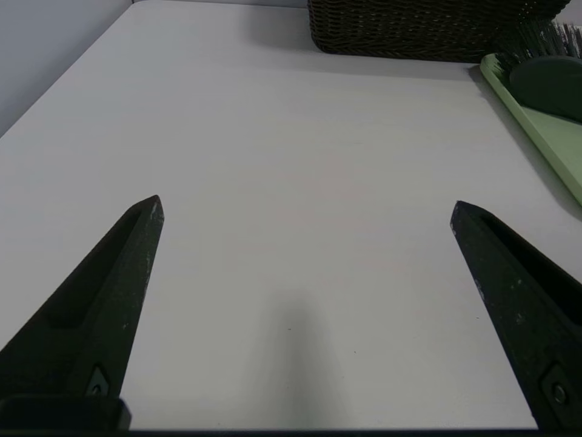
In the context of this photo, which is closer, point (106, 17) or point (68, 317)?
point (68, 317)

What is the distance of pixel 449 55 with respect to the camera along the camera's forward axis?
43.8 centimetres

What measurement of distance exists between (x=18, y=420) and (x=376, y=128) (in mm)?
317

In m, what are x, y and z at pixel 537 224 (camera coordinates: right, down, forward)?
(0.161, 0.004, 0.260)

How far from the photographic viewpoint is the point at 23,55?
1.098 feet

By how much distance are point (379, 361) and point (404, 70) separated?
1.104 feet

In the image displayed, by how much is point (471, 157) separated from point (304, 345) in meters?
0.212

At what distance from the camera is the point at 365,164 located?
0.294 m

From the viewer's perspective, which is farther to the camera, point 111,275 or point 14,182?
point 14,182

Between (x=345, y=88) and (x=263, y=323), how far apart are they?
0.874 feet

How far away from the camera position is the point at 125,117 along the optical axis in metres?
0.320

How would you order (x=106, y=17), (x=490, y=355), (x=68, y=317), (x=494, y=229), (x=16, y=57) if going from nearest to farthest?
1. (x=68, y=317)
2. (x=494, y=229)
3. (x=490, y=355)
4. (x=16, y=57)
5. (x=106, y=17)

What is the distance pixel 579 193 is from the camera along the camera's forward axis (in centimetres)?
27.8

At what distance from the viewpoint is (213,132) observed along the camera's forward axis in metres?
0.312

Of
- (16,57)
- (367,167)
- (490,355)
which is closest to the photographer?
(490,355)

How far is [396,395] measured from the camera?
0.567 ft

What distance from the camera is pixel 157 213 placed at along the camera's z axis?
11.4cm

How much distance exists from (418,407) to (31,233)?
0.227m

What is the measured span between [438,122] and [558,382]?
30.1 cm

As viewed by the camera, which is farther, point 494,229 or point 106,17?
point 106,17

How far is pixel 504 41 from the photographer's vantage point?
16.56 inches

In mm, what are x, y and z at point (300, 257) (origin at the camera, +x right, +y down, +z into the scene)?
(5, 22, 225)

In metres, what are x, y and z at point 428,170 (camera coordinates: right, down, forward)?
(0.102, -0.035, 0.293)
